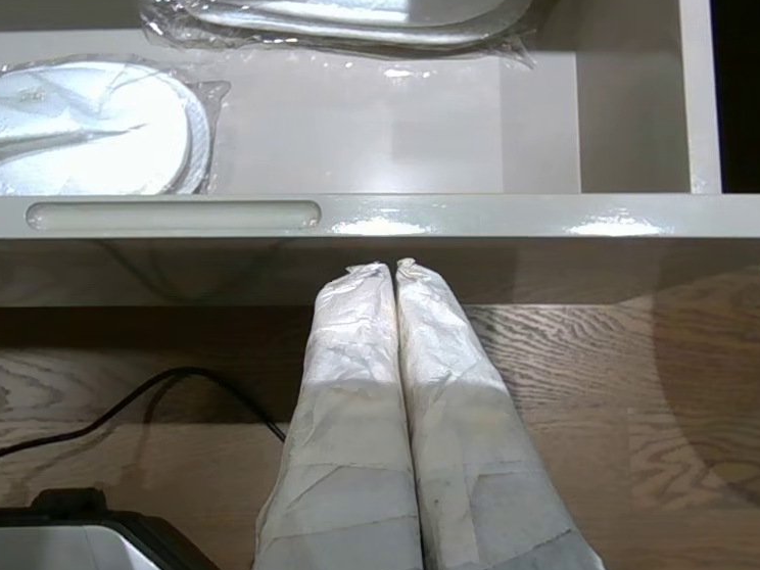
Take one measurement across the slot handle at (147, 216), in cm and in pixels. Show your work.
True span ~ 12.5 cm
Edge pixels: (26, 218), (320, 214)
Span in the image = sqrt((320 - 26)**2 + (218 - 214)**2) = 294 px
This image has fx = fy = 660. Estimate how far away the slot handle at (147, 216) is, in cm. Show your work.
Distance = focal length * true span / span in the image = 660 * 12.5 / 294 = 28.1 cm
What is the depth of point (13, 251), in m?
0.30
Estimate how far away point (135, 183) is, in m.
0.45
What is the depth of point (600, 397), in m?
0.83
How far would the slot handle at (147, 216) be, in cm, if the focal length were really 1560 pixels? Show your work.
Distance = focal length * true span / span in the image = 1560 * 12.5 / 294 = 66.3 cm
